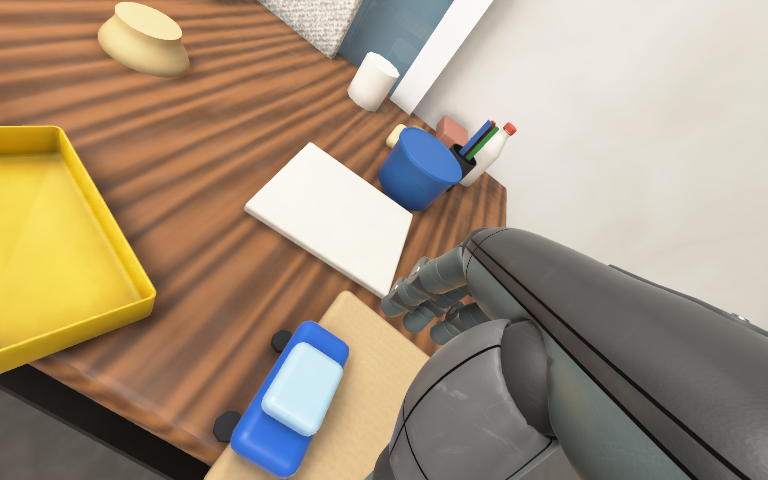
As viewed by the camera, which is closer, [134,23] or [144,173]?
[144,173]

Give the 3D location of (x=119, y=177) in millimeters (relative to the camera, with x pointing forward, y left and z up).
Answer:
(443, 338, 80)

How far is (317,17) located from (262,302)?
2.832ft

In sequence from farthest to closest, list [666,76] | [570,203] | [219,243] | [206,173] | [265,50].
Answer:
[570,203], [666,76], [265,50], [206,173], [219,243]

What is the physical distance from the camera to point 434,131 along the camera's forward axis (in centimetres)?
112.7

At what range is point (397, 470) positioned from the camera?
3.79 inches

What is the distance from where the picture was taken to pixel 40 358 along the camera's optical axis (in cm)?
31.0

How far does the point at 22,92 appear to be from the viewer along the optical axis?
1.440 feet

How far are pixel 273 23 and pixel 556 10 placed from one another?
762 millimetres

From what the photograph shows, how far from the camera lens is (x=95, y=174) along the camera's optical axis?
1.405 feet

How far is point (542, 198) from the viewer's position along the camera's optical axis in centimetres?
123.1

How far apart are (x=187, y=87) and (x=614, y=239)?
1.361 metres

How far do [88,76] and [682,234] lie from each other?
1.598 meters

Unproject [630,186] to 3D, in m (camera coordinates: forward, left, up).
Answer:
(1.126, -0.801, 0.174)

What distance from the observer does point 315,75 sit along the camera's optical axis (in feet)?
2.960

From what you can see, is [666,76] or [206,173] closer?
[206,173]

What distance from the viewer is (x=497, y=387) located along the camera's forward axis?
0.079 meters

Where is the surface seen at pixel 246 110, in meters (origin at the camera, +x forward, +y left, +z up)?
(0.663, 0.263, 0.248)

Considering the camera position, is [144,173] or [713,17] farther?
[713,17]

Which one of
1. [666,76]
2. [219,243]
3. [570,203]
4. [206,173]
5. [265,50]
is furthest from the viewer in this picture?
[570,203]

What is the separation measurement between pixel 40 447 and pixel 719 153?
1.912 m

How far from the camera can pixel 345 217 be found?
2.000ft

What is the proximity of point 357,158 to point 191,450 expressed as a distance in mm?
601
